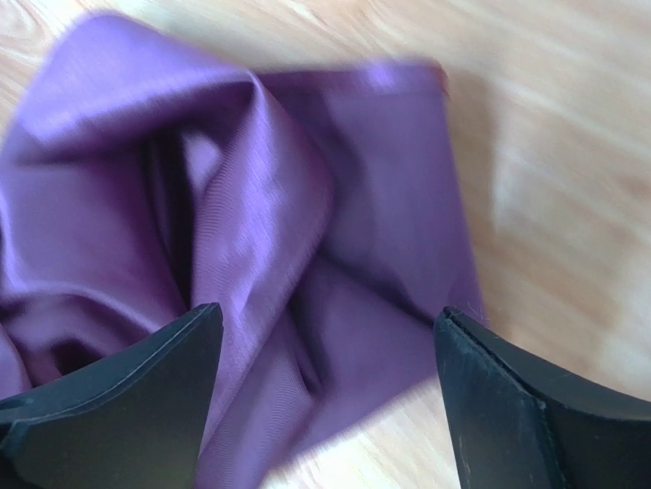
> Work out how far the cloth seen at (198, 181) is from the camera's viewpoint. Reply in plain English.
From the lens, the cloth is about 19.0 cm away.
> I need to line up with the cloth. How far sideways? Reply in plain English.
The side offset from the fingertips to the cloth works out to 5.2 cm left.
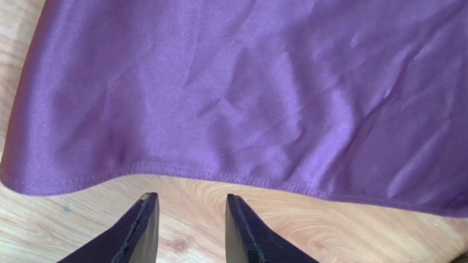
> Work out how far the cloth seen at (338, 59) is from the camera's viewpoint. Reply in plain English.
From the lens, the cloth is about 23.2 cm away.
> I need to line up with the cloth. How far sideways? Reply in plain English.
The side offset from the fingertips to the cloth works out to 8.1 cm right.
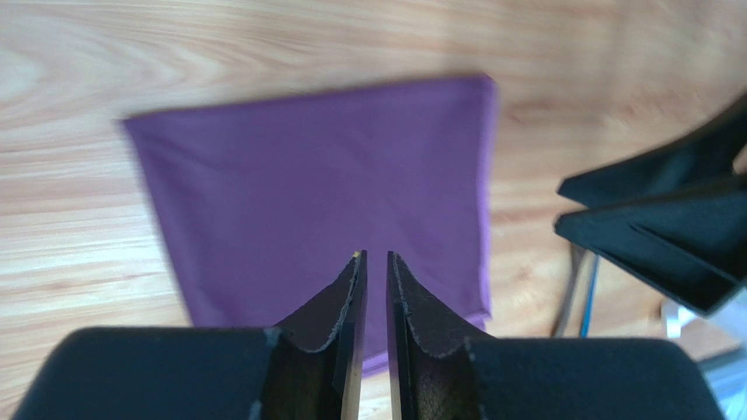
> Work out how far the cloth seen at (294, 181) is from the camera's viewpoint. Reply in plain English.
From the lens, the cloth is about 26.8 cm away.
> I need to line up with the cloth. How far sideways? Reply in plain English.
The side offset from the fingertips to the cloth works out to 6.0 cm left.
